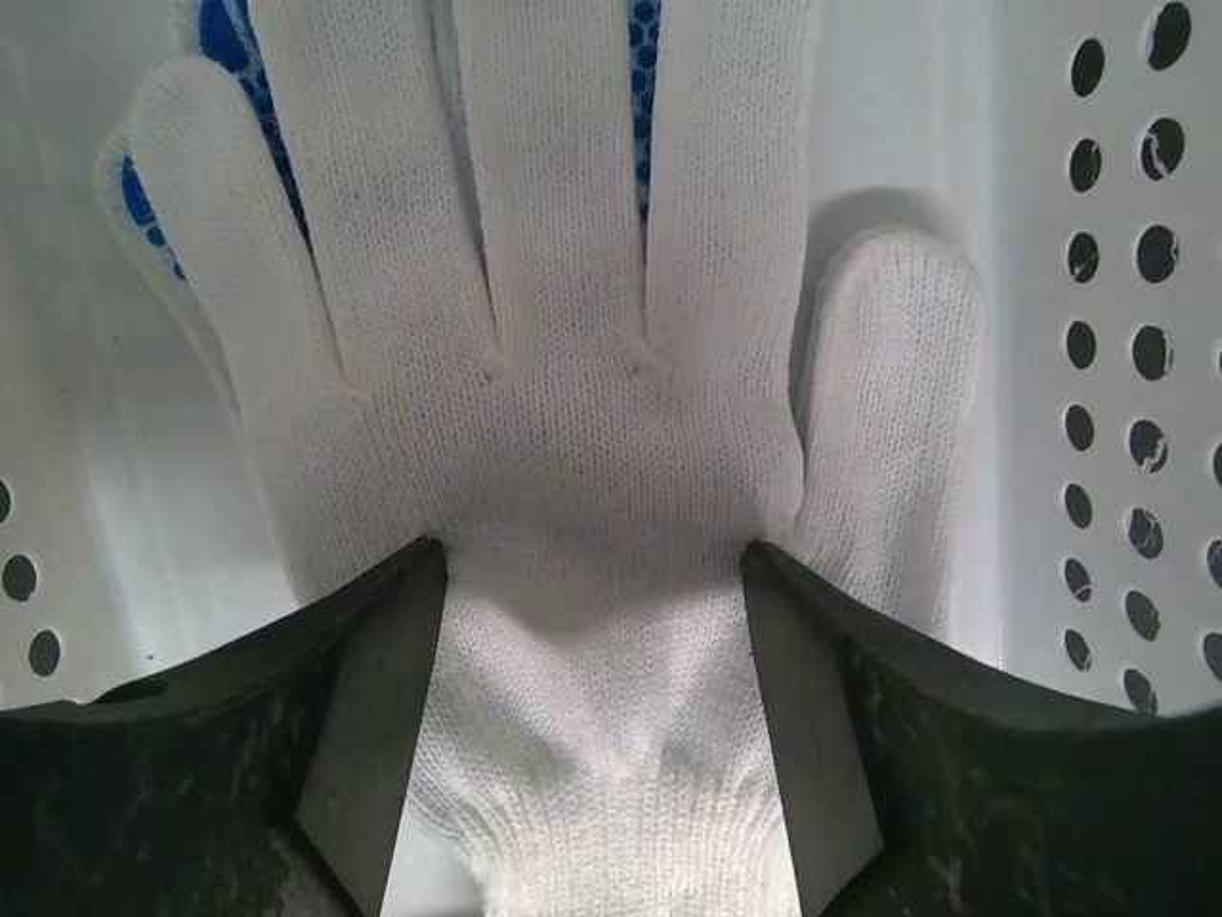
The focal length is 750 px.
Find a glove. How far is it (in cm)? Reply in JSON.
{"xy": [537, 390], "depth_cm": 13.5}
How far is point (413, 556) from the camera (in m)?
0.132
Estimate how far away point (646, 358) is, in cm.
13.5
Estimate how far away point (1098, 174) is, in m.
0.118
